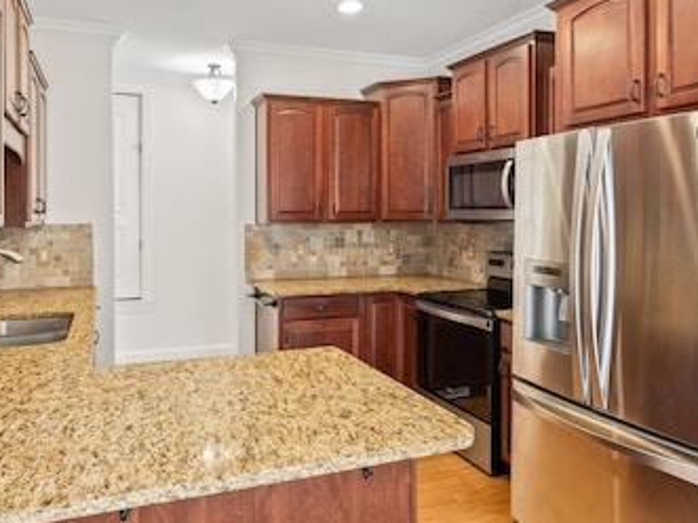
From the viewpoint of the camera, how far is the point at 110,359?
4040mm

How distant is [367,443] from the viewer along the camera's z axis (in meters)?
1.18

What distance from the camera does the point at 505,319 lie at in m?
2.99

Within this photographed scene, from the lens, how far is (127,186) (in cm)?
511

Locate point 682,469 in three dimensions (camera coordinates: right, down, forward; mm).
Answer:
(997, 623, 1886)

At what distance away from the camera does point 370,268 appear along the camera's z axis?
463 centimetres

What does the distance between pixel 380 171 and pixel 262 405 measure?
300 centimetres

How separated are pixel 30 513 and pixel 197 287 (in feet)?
15.0

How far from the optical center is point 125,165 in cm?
508

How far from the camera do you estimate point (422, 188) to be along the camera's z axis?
415 centimetres

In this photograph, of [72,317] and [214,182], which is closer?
[72,317]

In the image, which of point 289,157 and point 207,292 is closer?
point 289,157

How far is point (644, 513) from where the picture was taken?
6.64ft

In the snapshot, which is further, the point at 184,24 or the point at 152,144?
the point at 152,144

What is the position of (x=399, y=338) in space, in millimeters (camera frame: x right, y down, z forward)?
(317, 502, 3933)

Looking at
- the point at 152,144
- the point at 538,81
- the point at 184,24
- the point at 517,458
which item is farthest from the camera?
the point at 152,144

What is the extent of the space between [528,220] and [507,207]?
31.3 inches

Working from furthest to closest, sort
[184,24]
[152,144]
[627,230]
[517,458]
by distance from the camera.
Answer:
1. [152,144]
2. [184,24]
3. [517,458]
4. [627,230]

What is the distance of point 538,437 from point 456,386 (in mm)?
977

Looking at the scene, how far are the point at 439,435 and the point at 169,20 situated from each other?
330 cm

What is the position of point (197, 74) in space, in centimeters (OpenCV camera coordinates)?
(-137, -167, 504)

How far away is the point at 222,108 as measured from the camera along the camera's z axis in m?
5.36

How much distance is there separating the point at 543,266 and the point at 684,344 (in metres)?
0.62
